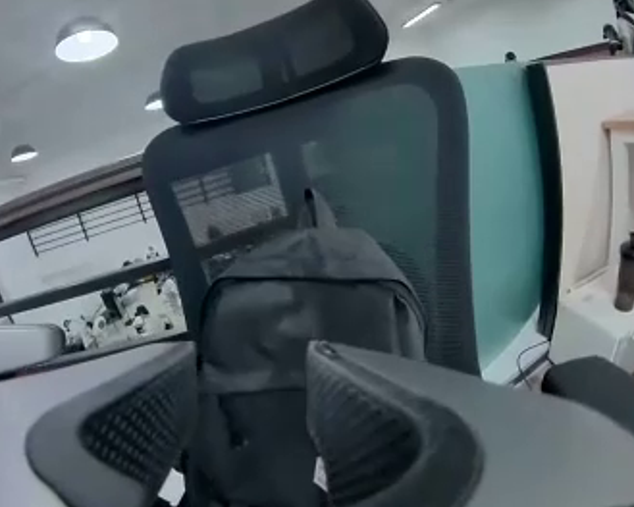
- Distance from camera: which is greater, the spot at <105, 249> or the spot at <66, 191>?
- The spot at <105, 249>
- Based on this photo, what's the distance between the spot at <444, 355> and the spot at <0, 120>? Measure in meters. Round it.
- Around 5.9 m
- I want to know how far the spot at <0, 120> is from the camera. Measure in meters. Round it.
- Around 2.6 m
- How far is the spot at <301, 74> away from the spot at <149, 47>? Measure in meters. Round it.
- Around 4.5 m
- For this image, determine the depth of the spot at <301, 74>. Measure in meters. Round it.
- Around 0.4 m
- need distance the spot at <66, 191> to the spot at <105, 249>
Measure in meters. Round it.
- Around 6.0 m
